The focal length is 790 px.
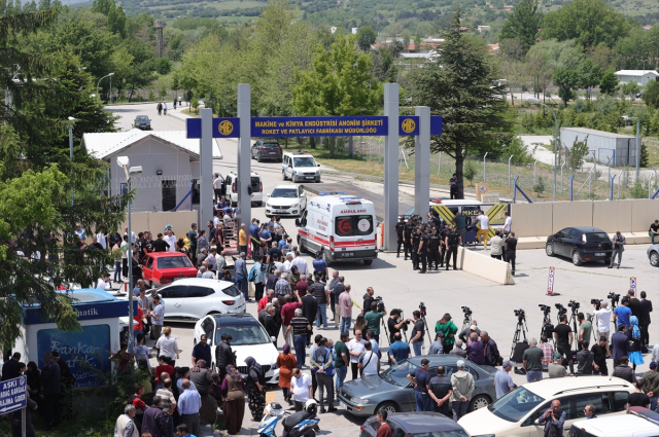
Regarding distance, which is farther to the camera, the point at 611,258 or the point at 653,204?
the point at 653,204

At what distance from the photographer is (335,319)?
21.2 metres

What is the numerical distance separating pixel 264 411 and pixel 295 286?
23.1 ft

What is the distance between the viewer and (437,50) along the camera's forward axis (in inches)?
1913

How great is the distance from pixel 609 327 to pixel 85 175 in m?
12.6

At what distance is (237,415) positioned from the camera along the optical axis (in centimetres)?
1400

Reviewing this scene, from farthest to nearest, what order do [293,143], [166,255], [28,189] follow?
[293,143] → [166,255] → [28,189]

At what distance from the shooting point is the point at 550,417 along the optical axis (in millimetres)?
12672

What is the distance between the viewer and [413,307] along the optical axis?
2319 centimetres

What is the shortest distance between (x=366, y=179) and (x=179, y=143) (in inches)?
749

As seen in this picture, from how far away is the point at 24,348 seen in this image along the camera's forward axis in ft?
48.0

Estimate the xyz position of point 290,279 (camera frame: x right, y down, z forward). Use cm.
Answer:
(-105, 165, 2162)

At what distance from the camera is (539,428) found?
12859 millimetres

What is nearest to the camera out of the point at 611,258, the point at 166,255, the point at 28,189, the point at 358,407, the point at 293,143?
the point at 28,189

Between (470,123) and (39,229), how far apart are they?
117ft

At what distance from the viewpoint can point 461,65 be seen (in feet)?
156

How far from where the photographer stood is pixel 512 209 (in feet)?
111

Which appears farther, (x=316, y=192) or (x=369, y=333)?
(x=316, y=192)

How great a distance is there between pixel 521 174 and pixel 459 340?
40.9 meters

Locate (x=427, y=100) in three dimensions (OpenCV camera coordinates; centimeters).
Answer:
(592, -712, 4778)

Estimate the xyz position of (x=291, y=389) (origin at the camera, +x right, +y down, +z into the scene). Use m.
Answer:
(-0.68, 3.10, 14.42)

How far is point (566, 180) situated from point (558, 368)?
39908mm

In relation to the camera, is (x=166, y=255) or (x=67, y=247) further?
(x=166, y=255)
